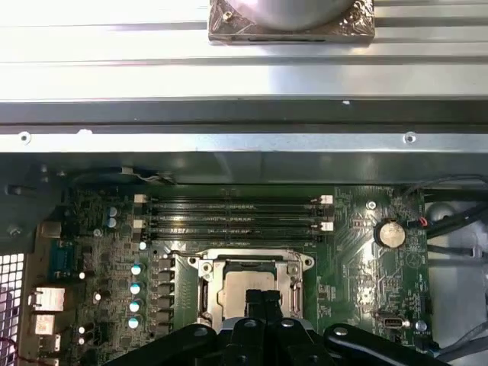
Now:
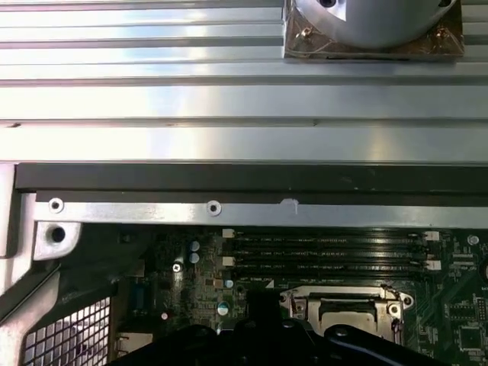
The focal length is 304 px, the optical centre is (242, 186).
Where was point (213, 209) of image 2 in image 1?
[23, 139]
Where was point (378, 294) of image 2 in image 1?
[281, 256]
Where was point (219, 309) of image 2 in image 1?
[133, 268]
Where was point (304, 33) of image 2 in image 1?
[226, 17]
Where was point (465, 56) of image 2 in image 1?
[376, 37]
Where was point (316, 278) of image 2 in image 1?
[224, 241]
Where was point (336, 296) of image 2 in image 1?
[241, 257]
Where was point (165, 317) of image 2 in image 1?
[82, 276]
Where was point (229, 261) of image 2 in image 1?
[139, 224]
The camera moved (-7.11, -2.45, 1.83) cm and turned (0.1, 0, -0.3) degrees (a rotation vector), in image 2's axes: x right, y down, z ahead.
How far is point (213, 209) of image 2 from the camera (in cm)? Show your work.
Match in image 1: (23, 139)
Lens distortion: small
Corrected for the turn = (23, 139) rotated by (-0.1, 0, 0.3) degrees = (23, 138)
Shift in x = 23 - 213 = -190 px
Pixels from centre = 23 - 242 = -219 px
Depth = (focal length * move right - pixels from centre * move ahead) / shift = (304 * (-7.11) - (-219) * 1.83) / (-190) = (-2161.44 - (-400.77)) / (-190) = -1760.67 / (-190) = 9.3 cm
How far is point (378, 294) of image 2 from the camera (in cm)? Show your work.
Match in image 1: (281, 256)
Lens distortion: small
Corrected for the turn = (281, 256) rotated by (-0.1, 0, 0.3) degrees = (281, 257)
Shift in x = 281 - 378 = -97 px
Pixels from centre = 281 - 242 = 39 px
Depth = (focal length * move right - pixels from centre * move ahead) / shift = (304 * (-7.11) - 39 * 1.83) / (-97) = (-2161.44 - 71.37) / (-97) = -2232.81 / (-97) = 23.0 cm
